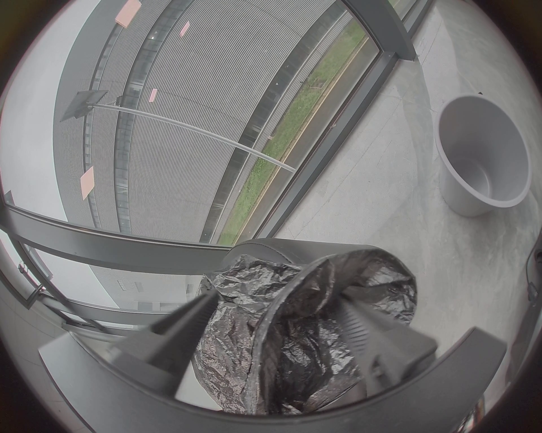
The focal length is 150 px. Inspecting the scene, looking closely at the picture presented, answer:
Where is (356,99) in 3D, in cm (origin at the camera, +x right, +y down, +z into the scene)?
(37.1, -51.5, 47.2)

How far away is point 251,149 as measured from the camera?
540 millimetres

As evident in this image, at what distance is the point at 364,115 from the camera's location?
48.8 cm

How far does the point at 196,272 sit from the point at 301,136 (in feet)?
2.78

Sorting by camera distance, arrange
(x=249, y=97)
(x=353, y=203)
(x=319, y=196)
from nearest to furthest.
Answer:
(x=249, y=97)
(x=353, y=203)
(x=319, y=196)

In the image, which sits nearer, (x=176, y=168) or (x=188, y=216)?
(x=176, y=168)

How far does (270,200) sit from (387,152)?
56.6 centimetres

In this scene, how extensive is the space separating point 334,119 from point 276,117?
0.908 feet

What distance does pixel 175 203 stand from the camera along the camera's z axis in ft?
1.91

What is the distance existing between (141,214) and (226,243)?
50.1 cm

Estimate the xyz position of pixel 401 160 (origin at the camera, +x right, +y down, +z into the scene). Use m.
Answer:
(0.438, -0.191, 0.372)

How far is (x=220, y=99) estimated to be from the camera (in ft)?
1.25

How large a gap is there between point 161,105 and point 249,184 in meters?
0.46

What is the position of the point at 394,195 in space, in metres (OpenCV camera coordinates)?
(0.401, -0.072, 0.388)

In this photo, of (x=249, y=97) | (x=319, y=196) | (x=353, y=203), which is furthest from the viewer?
(x=319, y=196)

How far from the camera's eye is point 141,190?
18.69 inches

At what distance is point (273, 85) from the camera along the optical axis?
0.40 metres

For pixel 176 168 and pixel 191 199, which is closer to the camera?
pixel 176 168

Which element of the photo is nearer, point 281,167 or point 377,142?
point 377,142

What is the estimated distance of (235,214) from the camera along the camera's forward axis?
2.439 ft

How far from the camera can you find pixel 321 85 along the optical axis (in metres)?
0.44

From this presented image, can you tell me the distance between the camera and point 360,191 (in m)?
0.49

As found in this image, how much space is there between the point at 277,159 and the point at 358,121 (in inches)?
15.82
